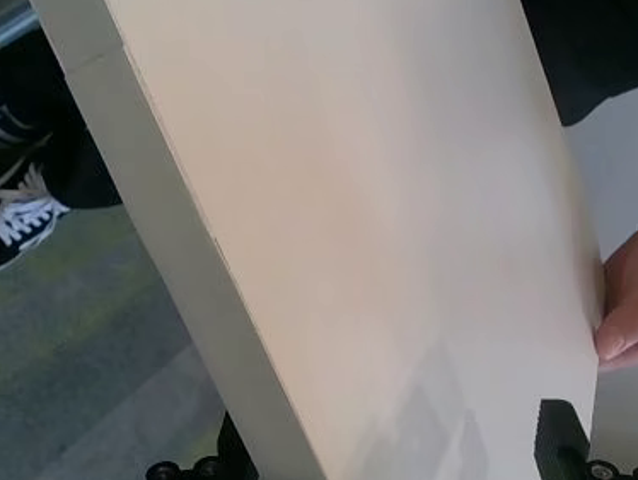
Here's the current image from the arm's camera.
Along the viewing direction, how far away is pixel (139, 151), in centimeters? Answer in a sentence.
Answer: From where the picture was taken, pixel (139, 151) is about 13.4 centimeters away.
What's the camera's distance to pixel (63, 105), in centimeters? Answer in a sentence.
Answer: Looking through the camera, pixel (63, 105) is about 88.1 centimeters away.
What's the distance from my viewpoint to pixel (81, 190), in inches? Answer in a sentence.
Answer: Seen from the camera, pixel (81, 190) lies at a depth of 35.3 inches.
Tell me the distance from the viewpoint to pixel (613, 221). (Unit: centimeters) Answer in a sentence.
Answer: Along the camera's viewing axis, pixel (613, 221) is 129.4 centimeters out.
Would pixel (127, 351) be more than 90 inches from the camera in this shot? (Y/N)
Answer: N.
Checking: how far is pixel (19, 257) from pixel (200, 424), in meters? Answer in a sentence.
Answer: Taking depth into account, pixel (19, 257) and pixel (200, 424) are 0.410 meters apart.
